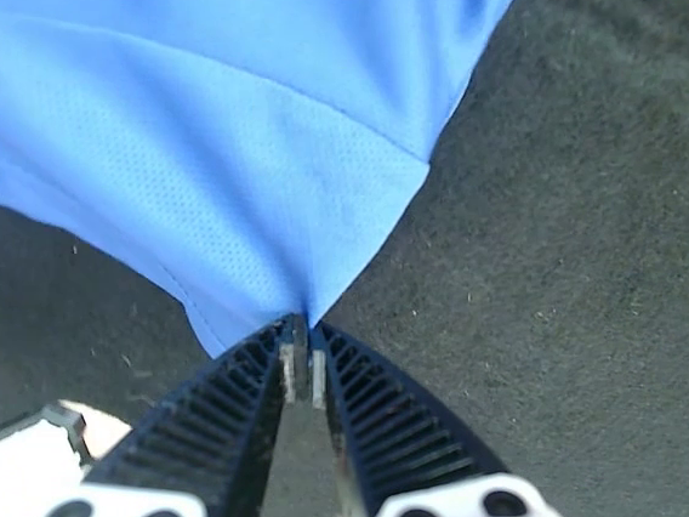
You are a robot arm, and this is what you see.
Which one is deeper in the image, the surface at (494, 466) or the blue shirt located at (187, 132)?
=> The blue shirt located at (187, 132)
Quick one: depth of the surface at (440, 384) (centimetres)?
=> Around 19 centimetres
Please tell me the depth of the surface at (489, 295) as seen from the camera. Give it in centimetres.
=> Around 17 centimetres
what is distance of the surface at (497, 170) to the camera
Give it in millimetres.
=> Around 148 millimetres
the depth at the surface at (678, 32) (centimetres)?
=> Around 13 centimetres
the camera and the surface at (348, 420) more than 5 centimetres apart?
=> Yes
